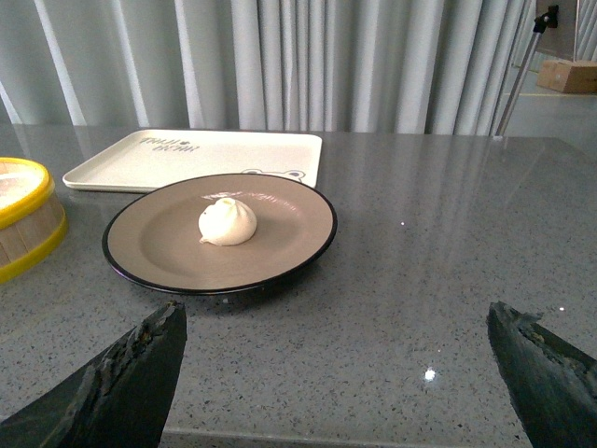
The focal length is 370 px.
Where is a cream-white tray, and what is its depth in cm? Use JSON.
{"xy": [150, 159], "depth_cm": 65.1}
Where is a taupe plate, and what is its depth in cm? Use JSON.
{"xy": [152, 246], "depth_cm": 36.0}
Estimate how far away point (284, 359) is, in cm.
28.1
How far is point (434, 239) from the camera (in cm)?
42.9
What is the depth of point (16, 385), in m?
0.263
